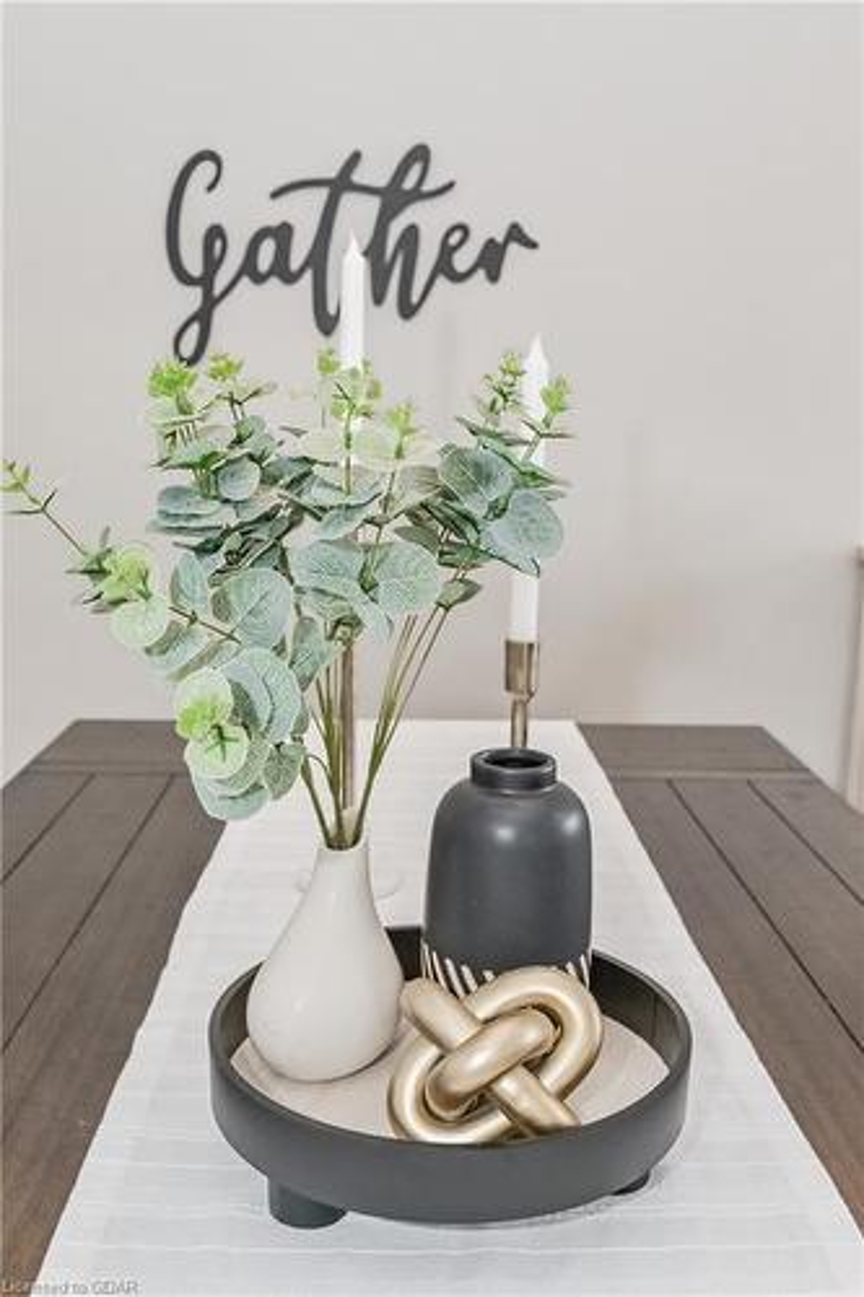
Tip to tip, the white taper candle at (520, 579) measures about 0.26m.
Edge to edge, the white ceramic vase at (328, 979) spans 0.10m.
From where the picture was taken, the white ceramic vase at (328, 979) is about 1.44m away.
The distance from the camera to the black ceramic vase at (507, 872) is 1.47m.
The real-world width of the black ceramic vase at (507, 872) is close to 0.12m.
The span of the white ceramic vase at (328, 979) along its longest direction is 0.17m.
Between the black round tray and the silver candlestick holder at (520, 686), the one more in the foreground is the black round tray.
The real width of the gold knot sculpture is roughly 0.16m.
